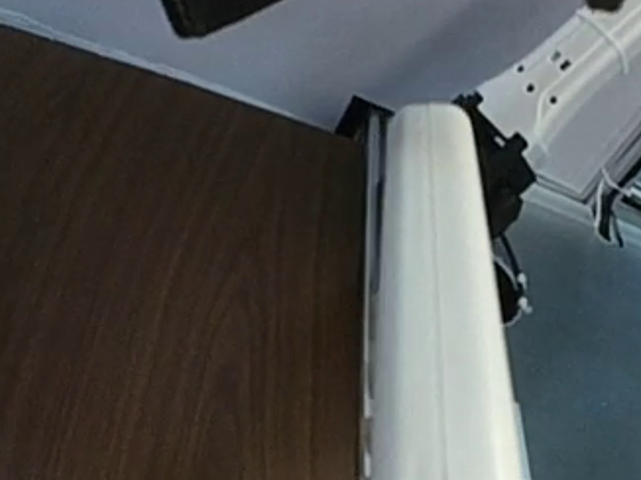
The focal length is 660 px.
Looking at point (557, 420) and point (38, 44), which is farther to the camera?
point (38, 44)

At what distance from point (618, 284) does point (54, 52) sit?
61.5 centimetres

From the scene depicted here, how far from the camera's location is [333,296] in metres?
0.499

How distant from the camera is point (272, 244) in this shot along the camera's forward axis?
0.512 metres

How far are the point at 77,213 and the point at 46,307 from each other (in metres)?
0.087

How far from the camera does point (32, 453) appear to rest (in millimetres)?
333

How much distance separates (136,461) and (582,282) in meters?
0.467

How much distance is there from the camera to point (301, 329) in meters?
0.465

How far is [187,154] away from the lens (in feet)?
1.804

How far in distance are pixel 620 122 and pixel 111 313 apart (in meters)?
0.562

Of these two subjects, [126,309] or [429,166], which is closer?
[429,166]

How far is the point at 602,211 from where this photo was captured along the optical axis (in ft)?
2.359

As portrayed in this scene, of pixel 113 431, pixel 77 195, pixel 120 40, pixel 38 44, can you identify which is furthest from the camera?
pixel 120 40

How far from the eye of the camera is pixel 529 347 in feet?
1.740

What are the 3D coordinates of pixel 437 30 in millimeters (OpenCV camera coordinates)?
(112, -210, 634)

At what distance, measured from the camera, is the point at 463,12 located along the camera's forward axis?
62.0cm

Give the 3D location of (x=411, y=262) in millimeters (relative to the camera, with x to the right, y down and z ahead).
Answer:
(12, 3, 88)

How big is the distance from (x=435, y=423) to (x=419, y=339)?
0.041 feet

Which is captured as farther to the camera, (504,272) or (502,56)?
(502,56)

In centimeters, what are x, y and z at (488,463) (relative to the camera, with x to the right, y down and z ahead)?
(1.6, 2.2, 6.1)

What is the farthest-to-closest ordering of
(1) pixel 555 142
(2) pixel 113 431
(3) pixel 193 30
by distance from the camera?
(1) pixel 555 142 > (2) pixel 113 431 > (3) pixel 193 30

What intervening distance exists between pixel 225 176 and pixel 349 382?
206mm

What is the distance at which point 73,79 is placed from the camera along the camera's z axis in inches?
22.08
